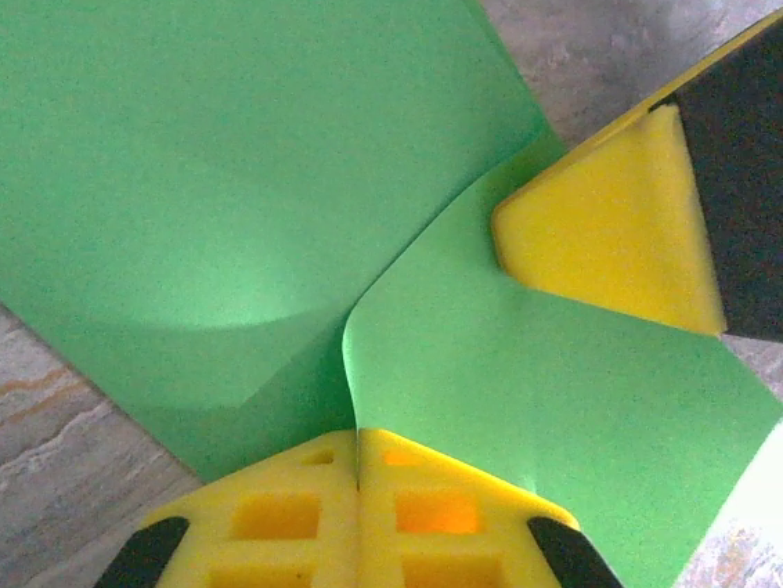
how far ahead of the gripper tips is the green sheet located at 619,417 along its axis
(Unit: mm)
33

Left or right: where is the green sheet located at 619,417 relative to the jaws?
right

